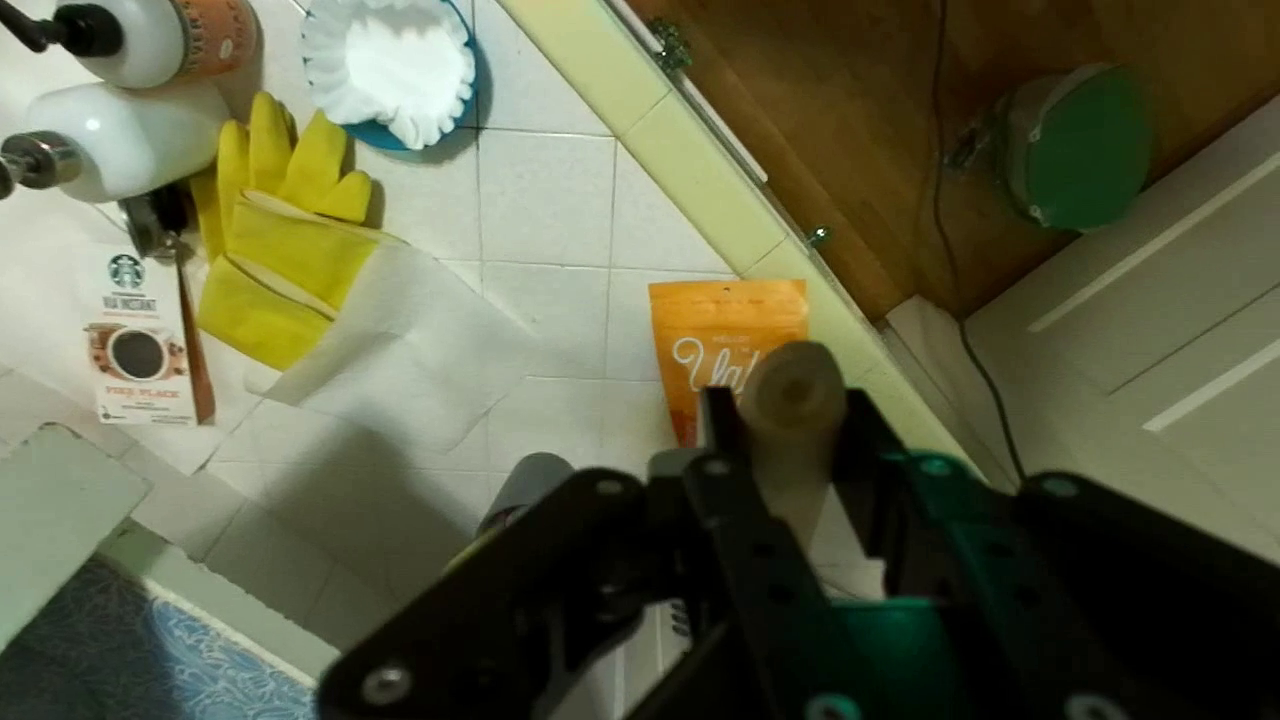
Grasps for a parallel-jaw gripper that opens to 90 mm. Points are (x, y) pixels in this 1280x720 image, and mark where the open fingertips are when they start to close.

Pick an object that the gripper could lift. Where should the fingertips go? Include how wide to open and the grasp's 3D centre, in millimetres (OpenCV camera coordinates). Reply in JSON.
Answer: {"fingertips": [[295, 341], [331, 369]], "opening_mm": 36, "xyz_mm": [-276, -6, 612]}

